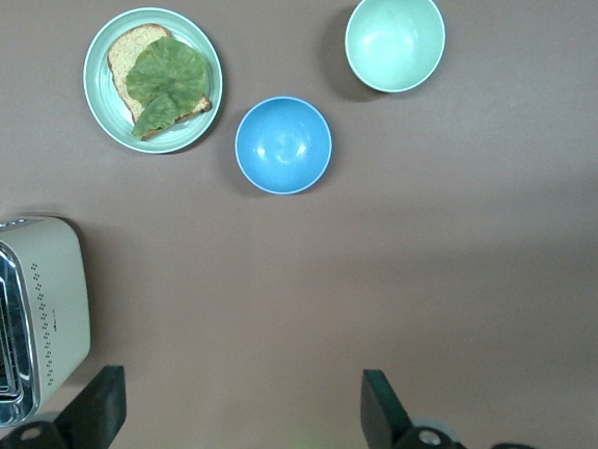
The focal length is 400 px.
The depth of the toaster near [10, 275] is 47 centimetres.
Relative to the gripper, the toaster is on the left.
